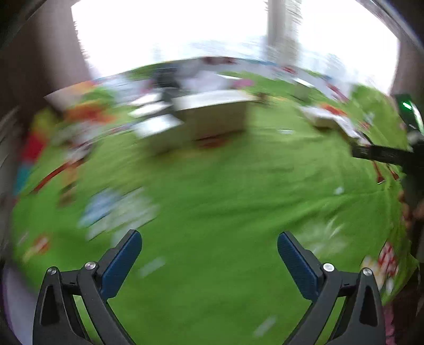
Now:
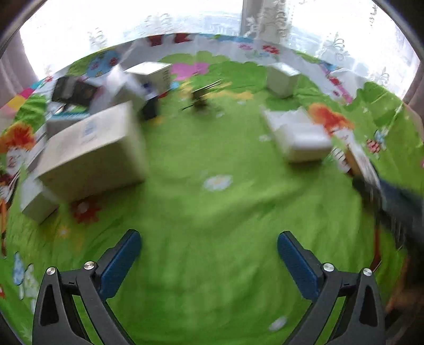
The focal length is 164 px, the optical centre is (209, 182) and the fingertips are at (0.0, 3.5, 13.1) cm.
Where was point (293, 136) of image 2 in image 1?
[315, 113]
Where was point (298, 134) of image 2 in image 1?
[317, 113]
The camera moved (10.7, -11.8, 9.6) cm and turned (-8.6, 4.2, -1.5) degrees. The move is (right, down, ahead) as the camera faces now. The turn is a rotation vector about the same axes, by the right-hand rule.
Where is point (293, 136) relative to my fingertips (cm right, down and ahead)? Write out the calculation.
In image 1: (315, 113)
Lens distortion: too large to triangulate
Depth ≈ 14.0 cm
Right of the camera ≈ 8.3 cm
Down from the camera ≈ -4.5 cm
From the fingertips = (right, down, depth) - fingertips = (8.3, -4.5, 14.0) - (0.0, 3.5, 13.1) = (8.3, -8.0, 0.9) cm
Between the fingers? no
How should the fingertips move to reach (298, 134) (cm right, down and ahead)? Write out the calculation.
In image 1: (317, 113)
Lens distortion: too large to triangulate
Depth ≈ 14.1 cm
Right of the camera ≈ 8.9 cm
Down from the camera ≈ -4.8 cm
From the fingertips = (right, down, depth) - fingertips = (8.9, -4.8, 14.1) - (0.0, 3.5, 13.1) = (8.9, -8.3, 1.0) cm
Between the fingers? no
